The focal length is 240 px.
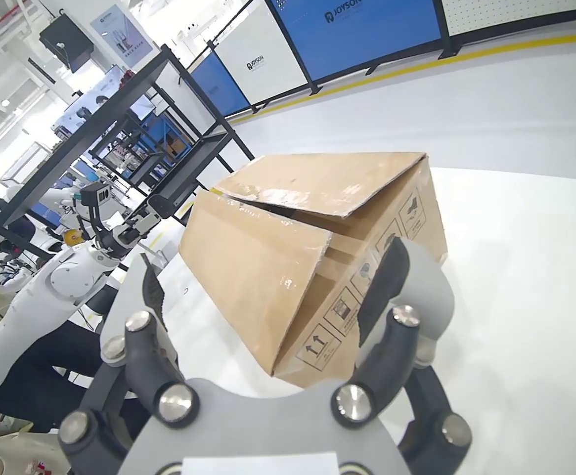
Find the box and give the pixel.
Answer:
(284, 245)

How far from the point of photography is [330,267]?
0.688ft

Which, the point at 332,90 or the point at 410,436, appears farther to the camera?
the point at 332,90

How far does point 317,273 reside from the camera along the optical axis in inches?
8.40

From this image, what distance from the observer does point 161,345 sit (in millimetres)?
76

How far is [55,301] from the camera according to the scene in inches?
17.72

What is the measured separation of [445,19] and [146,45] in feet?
11.042

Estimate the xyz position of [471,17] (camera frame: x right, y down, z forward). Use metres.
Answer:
(1.349, -1.595, 1.536)

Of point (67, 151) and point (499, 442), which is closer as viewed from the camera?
point (499, 442)

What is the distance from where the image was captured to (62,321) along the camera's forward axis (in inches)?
18.65

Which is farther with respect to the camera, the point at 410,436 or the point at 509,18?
the point at 509,18

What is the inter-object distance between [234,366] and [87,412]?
15.06 inches

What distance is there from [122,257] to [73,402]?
626mm

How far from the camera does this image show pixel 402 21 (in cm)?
182.7

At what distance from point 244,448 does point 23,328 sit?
654mm

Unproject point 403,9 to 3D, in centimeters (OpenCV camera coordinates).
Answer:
(94.2, -183.5, 174.4)

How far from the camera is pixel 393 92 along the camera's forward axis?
6.414ft

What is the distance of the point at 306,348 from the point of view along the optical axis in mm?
195
